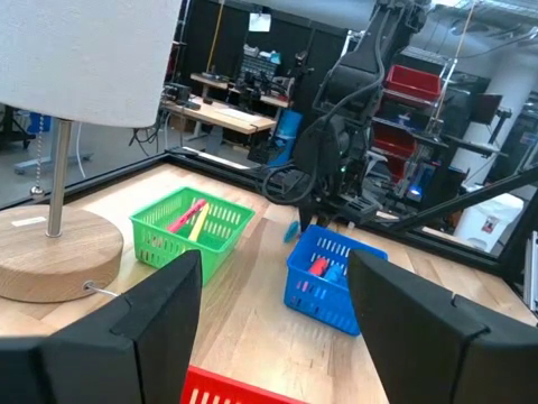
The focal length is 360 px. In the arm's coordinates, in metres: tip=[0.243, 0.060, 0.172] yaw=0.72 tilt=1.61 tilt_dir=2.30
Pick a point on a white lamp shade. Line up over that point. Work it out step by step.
White lamp shade: at (64, 57)
Going straight down, the gripper lands: below the picture
Gap right in the picture ≈ -0.157 m
Gap up in the picture ≈ 0.182 m
Picture right, in the arm's axes = (cos(yaw), sin(yaw)) = (cos(0.72), sin(0.72)) = (0.752, 0.659)
Picture up, in the arm's axes = (-sin(yaw), cos(yaw)) = (-0.659, 0.752)
Move = gap right × picture right + gap up × picture up = -0.157 × (0.752, 0.659) + 0.182 × (-0.659, 0.752) = (-0.238, 0.033) m
Goal = tip + move = (0.243, 0.060) + (-0.238, 0.033) = (0.005, 0.093) m
Distance to move = √((-0.238)² + 0.033²) = 0.240 m
Lined up before moving (within 0.02 m)? 0.240 ≥ 0.02, so no
